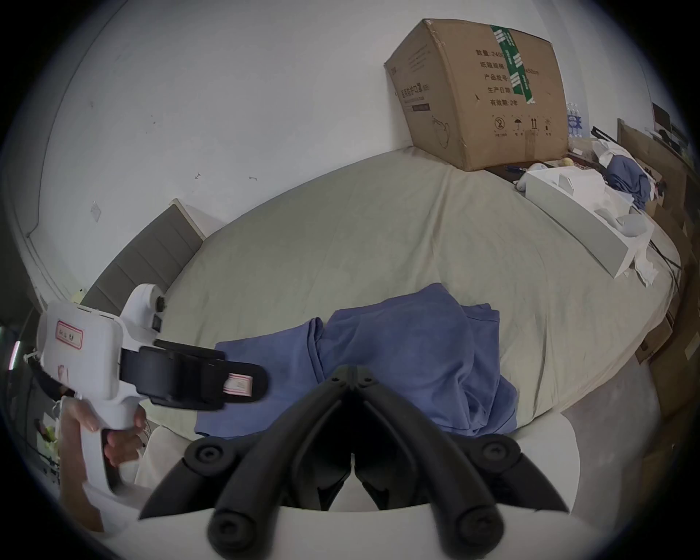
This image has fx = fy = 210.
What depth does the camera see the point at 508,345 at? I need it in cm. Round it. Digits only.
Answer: 18
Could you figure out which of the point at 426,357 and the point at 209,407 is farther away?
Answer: point at 426,357
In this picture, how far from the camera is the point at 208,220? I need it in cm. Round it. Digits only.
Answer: 120
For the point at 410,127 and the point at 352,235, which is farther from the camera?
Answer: point at 410,127
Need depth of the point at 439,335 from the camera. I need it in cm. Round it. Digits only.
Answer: 19
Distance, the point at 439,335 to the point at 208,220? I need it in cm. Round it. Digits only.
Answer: 155
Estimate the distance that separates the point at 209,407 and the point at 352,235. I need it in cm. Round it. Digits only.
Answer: 41
